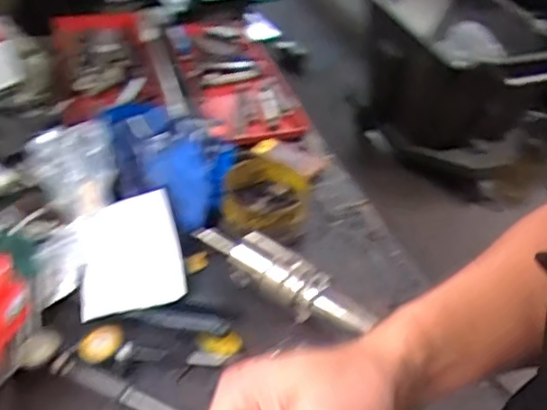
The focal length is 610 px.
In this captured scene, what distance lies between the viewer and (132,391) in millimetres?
603

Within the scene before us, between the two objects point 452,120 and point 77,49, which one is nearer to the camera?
point 77,49

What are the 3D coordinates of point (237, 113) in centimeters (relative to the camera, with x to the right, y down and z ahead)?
(-5.5, -14.2, 93.8)

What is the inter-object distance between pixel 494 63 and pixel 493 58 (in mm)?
17

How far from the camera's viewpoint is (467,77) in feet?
6.00

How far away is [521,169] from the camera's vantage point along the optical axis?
1896mm

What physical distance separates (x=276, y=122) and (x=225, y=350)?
408 millimetres

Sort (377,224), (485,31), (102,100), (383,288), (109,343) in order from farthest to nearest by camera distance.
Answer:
1. (485,31)
2. (102,100)
3. (377,224)
4. (383,288)
5. (109,343)

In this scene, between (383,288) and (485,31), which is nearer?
(383,288)

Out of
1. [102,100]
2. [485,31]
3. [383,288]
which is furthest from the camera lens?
[485,31]

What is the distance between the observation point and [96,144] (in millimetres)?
742

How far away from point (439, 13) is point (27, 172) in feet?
5.24

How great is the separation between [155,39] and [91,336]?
0.65m

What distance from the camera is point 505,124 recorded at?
1.86m

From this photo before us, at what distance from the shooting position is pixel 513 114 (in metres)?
1.88

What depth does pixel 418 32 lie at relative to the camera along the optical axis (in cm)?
194.9

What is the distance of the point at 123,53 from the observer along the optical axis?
1.03 m

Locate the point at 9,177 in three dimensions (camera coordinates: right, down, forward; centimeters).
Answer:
(-34.6, -3.7, 80.4)

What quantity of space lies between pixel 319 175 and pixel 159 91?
312 mm

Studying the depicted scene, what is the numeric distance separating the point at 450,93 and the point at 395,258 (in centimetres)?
124.9

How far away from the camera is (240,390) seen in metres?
0.29

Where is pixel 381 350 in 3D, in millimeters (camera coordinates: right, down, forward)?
(57, 77, 317)

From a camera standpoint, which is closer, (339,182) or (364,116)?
(339,182)
